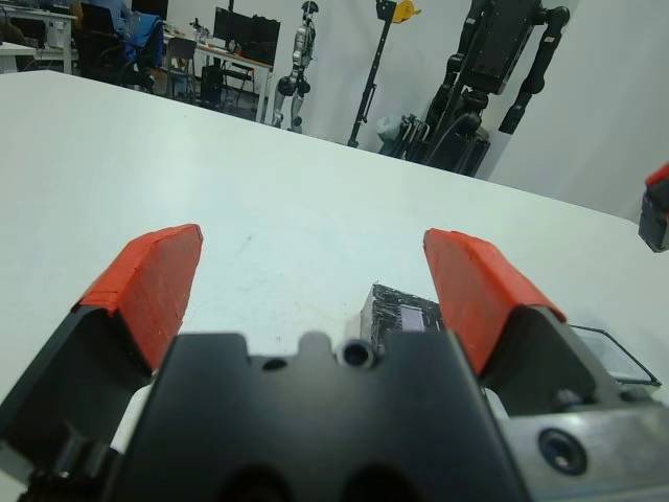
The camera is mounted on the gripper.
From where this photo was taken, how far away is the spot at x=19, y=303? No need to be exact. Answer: 15 centimetres or so.
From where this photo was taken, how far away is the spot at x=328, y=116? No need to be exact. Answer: 279 centimetres or so.
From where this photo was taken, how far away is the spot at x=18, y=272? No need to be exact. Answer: 17 centimetres or so.
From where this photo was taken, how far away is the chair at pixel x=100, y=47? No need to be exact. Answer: 225 centimetres or so.
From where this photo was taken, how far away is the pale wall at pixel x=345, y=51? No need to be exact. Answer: 256 centimetres or so.
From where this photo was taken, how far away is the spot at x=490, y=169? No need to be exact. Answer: 266 centimetres or so.
